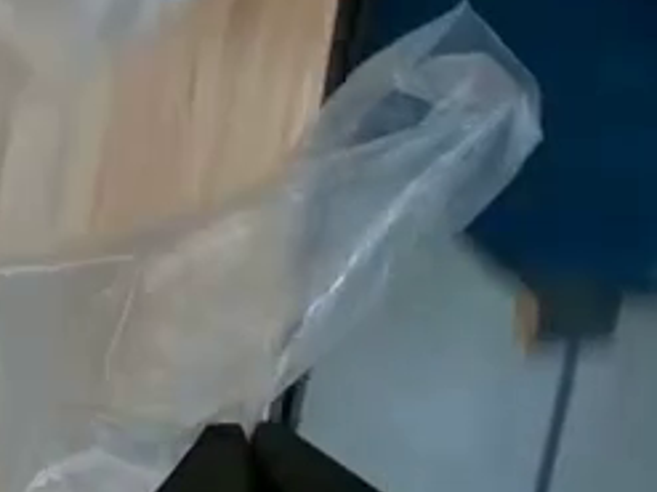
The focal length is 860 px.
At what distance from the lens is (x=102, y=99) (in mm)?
259

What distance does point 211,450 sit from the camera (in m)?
0.091

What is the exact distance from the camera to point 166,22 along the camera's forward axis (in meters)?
0.281

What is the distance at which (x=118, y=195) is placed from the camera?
26.7 centimetres

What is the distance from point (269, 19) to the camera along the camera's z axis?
0.318 m

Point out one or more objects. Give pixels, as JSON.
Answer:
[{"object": "clear plastic bag", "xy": [160, 333]}]

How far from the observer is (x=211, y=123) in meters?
0.299

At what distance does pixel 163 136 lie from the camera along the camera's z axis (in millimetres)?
282
